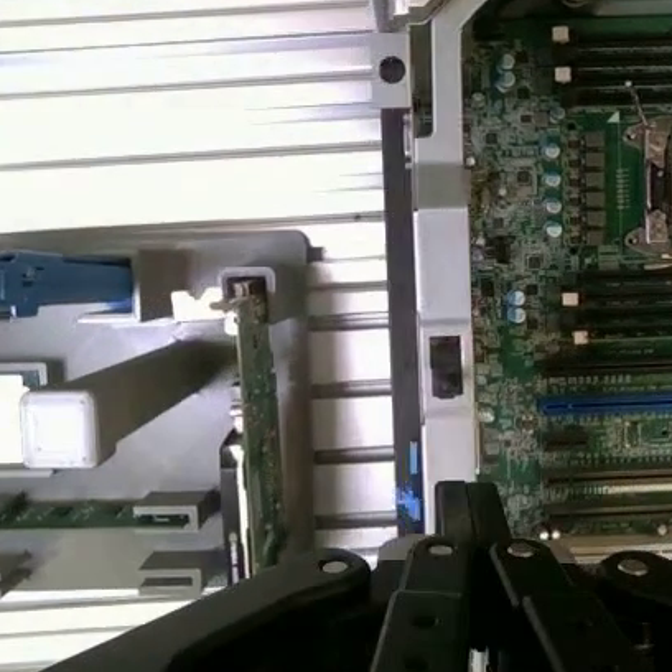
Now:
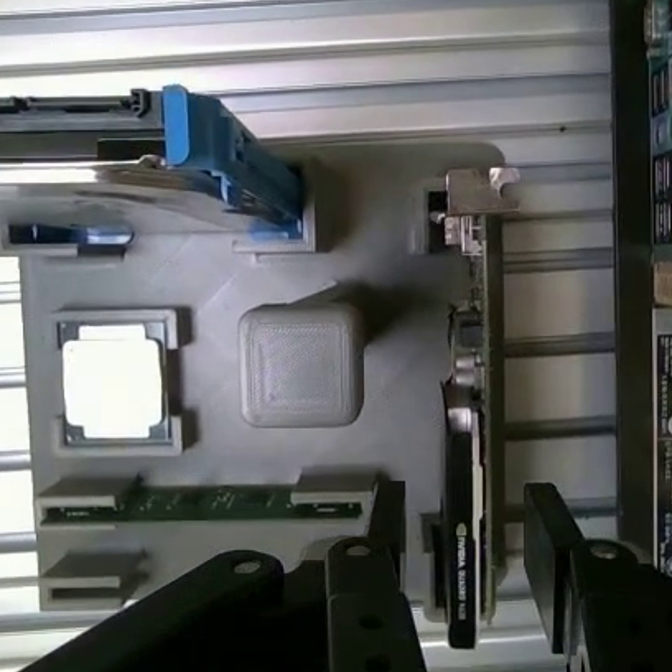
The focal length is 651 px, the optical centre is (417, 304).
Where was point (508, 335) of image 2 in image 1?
[314, 381]
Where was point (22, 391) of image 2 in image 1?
out of view
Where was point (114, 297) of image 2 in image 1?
[1, 351]
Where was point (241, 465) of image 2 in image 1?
[102, 484]
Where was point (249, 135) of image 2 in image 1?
[43, 264]
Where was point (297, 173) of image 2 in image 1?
[126, 265]
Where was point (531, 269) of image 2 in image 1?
[331, 327]
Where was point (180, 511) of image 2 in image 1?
[48, 521]
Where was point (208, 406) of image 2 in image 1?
hidden
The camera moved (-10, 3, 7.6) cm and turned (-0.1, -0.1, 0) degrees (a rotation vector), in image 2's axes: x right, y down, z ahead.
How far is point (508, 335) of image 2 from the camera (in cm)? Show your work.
In image 1: (314, 381)
Lens distortion: small
With the camera's turn undone = (314, 381) rotated by (0.1, 0.1, 0) degrees = (315, 380)
Disparity in x = 315 - 508 = -193 px
Pixels from centre = 315 - 417 = -102 px
Depth = (focal length * move right - pixels from centre * move ahead) / disparity = (651 * (-10) - (-102) * 7.6) / (-193) = (-6510 - (-775.2)) / (-193) = -5734.8 / (-193) = 29.7 cm
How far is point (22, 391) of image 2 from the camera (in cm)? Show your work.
In image 1: out of view, so can't triangulate
Estimated depth ~ 30.1 cm
